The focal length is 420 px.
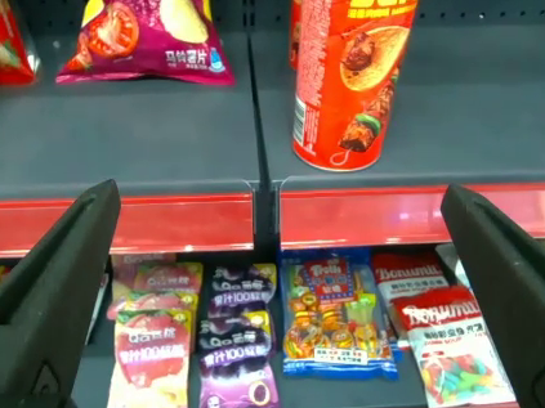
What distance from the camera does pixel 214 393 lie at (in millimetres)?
565

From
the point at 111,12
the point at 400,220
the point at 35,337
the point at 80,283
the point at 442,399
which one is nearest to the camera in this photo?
the point at 35,337

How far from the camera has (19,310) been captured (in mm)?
78

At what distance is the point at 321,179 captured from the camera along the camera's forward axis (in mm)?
288

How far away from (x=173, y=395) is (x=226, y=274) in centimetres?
20.9

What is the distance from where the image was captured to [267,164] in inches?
12.16

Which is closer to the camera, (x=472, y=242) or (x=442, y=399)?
(x=472, y=242)

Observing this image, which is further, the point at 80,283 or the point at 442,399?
the point at 442,399

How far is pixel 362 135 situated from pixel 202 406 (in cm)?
44.7

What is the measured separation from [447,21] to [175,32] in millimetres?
341

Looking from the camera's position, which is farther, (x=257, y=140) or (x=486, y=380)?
(x=486, y=380)

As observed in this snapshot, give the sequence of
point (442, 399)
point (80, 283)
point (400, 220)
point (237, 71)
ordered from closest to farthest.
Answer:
point (80, 283)
point (400, 220)
point (237, 71)
point (442, 399)

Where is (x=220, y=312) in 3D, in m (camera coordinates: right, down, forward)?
(-0.080, 0.169, 0.654)

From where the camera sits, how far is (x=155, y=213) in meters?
0.274

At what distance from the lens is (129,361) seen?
580 mm

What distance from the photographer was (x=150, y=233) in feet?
0.912

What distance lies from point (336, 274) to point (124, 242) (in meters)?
0.468

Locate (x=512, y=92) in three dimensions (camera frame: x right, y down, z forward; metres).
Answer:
(0.221, -0.103, 0.402)

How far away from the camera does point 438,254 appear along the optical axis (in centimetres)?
73.3

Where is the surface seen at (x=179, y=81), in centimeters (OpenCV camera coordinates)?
(-8.7, -11.5, 39.7)

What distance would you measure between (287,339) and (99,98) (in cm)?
41.2

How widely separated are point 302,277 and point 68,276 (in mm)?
612

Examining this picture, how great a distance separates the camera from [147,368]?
1.886 feet
